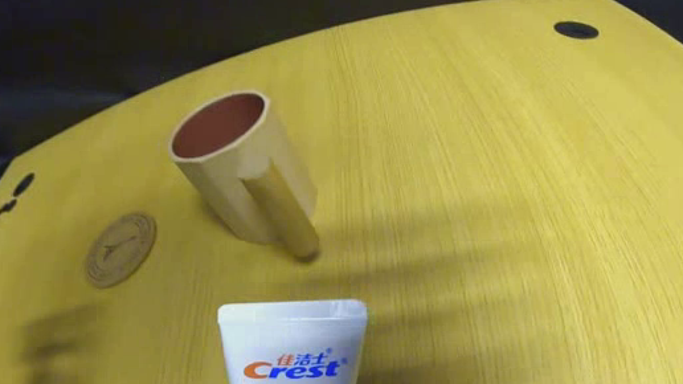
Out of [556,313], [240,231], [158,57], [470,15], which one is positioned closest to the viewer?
[556,313]

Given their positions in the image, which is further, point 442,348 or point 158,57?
point 158,57

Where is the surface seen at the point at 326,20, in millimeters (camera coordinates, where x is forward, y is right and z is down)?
(535, -13, -266)

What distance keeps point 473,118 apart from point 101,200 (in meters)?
0.410

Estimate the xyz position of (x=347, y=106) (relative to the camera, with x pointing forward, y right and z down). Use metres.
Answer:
(0.407, 0.007, -0.095)

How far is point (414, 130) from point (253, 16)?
31.4 centimetres

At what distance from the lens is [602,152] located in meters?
0.273

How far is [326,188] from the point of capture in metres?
0.328

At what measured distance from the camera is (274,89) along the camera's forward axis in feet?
1.583

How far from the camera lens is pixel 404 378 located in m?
0.201

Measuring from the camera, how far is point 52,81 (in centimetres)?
53.3

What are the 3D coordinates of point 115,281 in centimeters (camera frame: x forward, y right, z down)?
(32.8, -19.8, 8.4)

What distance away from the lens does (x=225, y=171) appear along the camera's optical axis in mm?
252

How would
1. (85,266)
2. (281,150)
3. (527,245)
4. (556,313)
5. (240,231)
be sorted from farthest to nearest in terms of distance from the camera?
(85,266) → (240,231) → (281,150) → (527,245) → (556,313)

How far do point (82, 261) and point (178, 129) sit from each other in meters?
0.215

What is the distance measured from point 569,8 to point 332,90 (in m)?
0.353

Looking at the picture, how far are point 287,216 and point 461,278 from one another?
4.26 inches

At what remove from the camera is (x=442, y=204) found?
0.281 meters

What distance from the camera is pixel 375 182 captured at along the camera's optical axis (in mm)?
318

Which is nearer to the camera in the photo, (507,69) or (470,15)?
(507,69)

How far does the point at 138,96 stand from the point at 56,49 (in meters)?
0.181

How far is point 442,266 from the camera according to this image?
24.6cm

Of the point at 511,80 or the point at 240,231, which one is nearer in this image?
the point at 240,231
